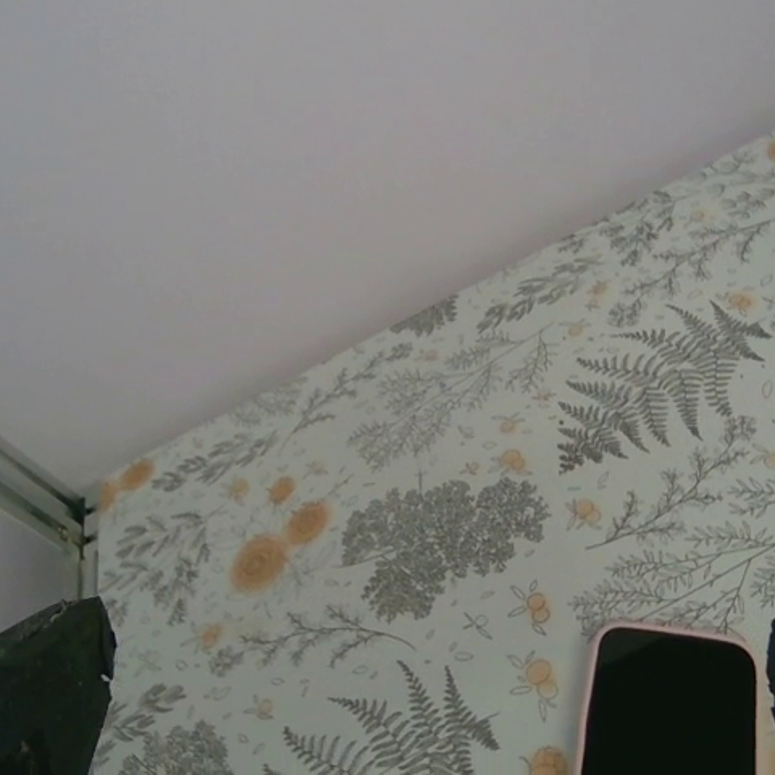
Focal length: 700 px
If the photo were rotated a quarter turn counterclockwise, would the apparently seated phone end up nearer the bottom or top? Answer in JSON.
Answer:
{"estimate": "top"}
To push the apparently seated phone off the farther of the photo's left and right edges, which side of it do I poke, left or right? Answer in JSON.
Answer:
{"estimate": "right"}
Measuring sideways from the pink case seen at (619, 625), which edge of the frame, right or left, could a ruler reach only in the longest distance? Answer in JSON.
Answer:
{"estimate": "left"}
